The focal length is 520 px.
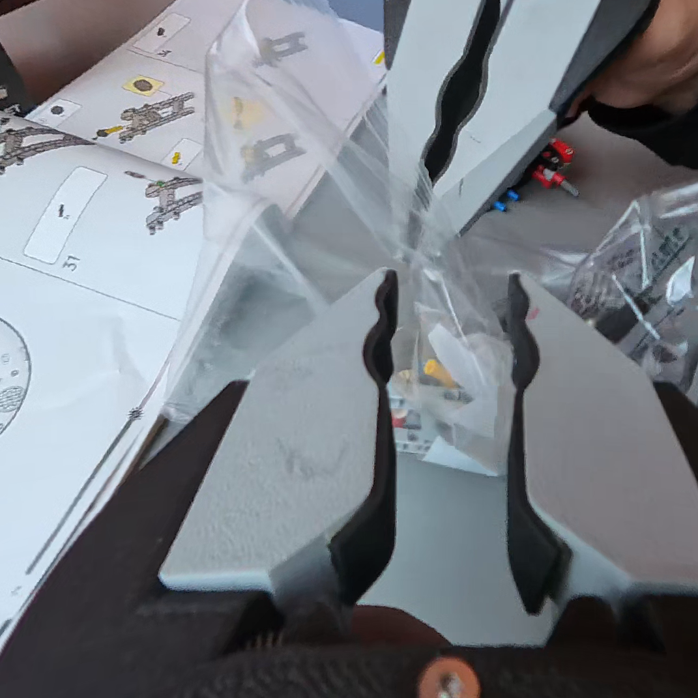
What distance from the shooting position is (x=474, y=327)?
15.8 centimetres

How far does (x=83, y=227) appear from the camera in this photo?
30.2 centimetres

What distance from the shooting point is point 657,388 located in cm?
8.3

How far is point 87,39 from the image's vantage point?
0.447 metres

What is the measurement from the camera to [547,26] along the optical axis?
145 mm

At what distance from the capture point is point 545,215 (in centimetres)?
35.7

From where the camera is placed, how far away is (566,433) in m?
0.078

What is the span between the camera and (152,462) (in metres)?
0.086

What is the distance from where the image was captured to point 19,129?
1.070 ft
